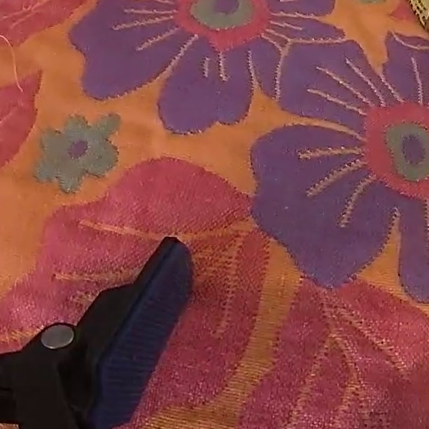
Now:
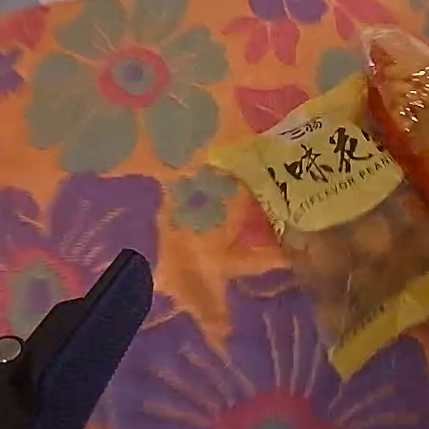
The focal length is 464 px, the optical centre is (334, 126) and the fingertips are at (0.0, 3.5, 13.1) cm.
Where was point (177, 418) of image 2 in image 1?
[338, 104]
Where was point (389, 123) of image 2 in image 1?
out of view
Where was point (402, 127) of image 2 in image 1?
out of view
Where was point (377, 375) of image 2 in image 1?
out of view
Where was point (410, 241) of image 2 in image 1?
out of view
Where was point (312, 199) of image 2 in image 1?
out of view
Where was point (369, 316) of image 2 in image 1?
out of view
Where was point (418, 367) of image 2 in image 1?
out of view
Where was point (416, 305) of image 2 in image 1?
out of view
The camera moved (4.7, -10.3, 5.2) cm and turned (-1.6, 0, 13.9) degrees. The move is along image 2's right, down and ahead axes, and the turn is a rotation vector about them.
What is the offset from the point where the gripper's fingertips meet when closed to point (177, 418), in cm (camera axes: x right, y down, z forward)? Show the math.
Same point in image 1: (338, 104)
Lens distortion: too large to triangulate
Depth by eye ≈ 11.5 cm
Right of the camera ≈ -4.8 cm
Down from the camera ≈ 8.9 cm
From the fingertips = (right, down, depth) - fingertips = (-4.8, 8.9, 11.5) - (0.0, 3.5, 13.1) = (-4.8, 5.4, -1.6) cm
Would closing now pinch that exact spot? no
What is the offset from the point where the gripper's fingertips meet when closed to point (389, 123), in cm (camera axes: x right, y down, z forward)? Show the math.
Same point in image 1: out of view, so can't triangulate
Depth by eye ≈ 15.3 cm
Right of the camera = (x - centre x) * depth / focal length = (389 - 334) * 15.3 / 464 = 1.8 cm
Down from the camera = (y - centre y) * depth / focal length = (123 - 126) * 15.3 / 464 = -0.1 cm
From the fingertips = (right, down, depth) - fingertips = (1.8, -0.1, 15.3) - (0.0, 3.5, 13.1) = (1.8, -3.6, 2.2) cm
Would closing now pinch that exact spot? no
